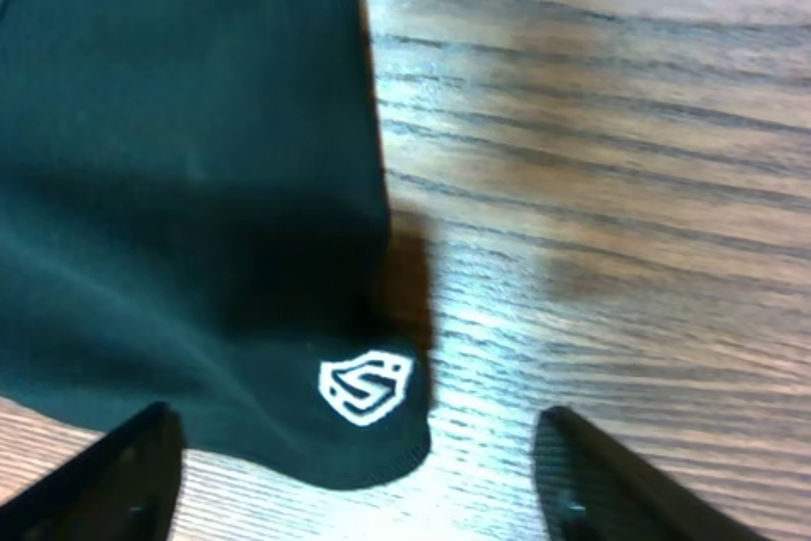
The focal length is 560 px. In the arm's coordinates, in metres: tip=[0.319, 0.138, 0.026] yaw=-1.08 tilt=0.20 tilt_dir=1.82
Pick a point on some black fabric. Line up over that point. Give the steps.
Black fabric: at (101, 226)
Going straight down, the gripper lands at: (380, 350)
Error right in the picture: about -0.063 m
Error up in the picture: about 0.022 m
Picture right, in the arm's axes = (cos(yaw), sin(yaw)) = (cos(-1.08), sin(-1.08)) = (0.471, -0.882)
Picture up, in the arm's axes = (-sin(yaw), cos(yaw)) = (0.882, 0.471)
Move = error right * picture right + error up * picture up = -0.063 * (0.471, -0.882) + 0.022 * (0.882, 0.471) = (-0.010, 0.066) m
Goal = tip + move = (0.319, 0.138) + (-0.010, 0.066) = (0.309, 0.204) m
Distance to move = sqrt((-0.010)^2 + 0.066^2) = 0.067 m
Lined up before the move (within 0.02 m)? 0.067 >= 0.02, so no
